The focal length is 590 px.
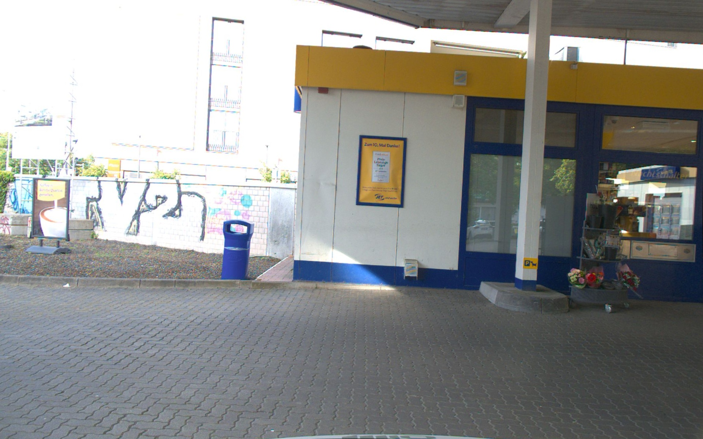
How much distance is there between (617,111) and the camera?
30.3 feet

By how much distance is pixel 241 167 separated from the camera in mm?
39590

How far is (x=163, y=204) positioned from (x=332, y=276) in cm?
893

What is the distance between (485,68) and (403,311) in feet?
12.9

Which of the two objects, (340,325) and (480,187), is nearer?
(340,325)

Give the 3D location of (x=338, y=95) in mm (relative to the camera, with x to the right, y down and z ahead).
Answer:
(-294, -1786, 9208)

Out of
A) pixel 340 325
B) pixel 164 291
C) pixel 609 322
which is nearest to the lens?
pixel 340 325

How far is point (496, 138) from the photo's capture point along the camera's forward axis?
30.7ft

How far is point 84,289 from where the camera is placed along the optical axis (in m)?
9.12

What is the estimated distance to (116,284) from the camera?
366 inches

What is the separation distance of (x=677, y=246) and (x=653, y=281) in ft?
2.13

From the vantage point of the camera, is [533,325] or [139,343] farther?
[533,325]

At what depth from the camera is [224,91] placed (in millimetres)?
39506

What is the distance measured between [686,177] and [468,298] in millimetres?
4024

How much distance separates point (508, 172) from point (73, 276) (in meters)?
7.24

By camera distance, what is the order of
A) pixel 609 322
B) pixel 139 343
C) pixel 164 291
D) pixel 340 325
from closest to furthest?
pixel 139 343 → pixel 340 325 → pixel 609 322 → pixel 164 291

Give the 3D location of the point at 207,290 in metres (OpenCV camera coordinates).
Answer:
(-2.29, 1.09, 9.04)

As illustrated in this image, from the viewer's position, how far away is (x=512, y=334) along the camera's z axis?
21.8 ft

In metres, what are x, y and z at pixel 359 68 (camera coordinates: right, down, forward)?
(0.03, -2.18, 9.16)

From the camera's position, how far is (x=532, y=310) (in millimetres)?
7794

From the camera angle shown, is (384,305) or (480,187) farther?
(480,187)

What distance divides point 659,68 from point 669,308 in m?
3.52

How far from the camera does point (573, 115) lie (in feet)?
30.5
